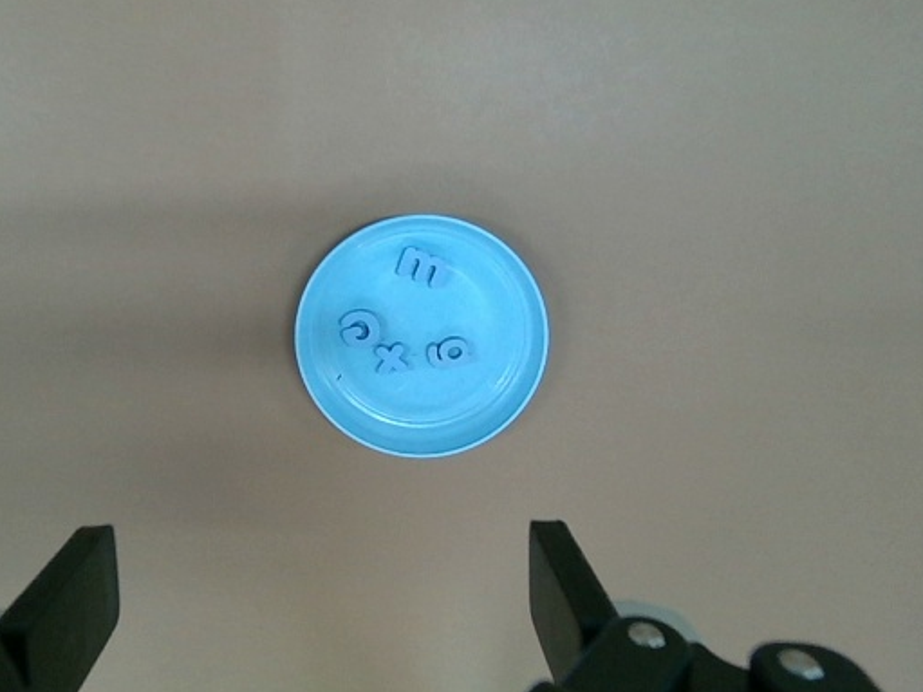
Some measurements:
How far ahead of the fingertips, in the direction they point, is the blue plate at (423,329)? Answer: about 39.7 centimetres
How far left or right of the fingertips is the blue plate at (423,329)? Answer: right 5.8 centimetres
